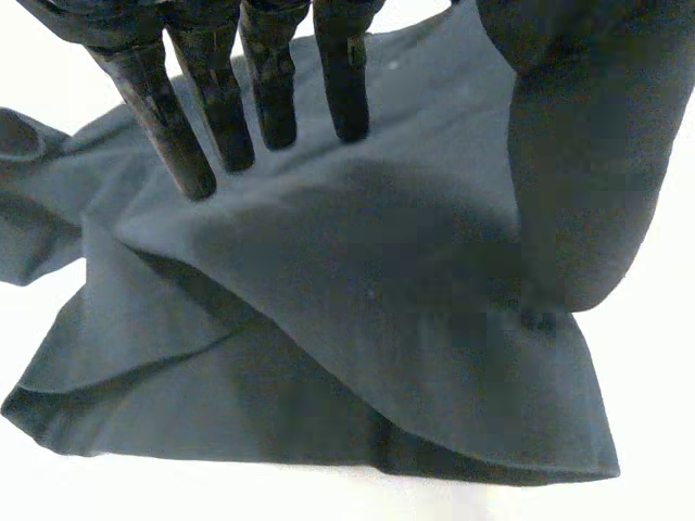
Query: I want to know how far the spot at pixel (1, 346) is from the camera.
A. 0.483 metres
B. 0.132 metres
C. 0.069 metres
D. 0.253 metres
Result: D.
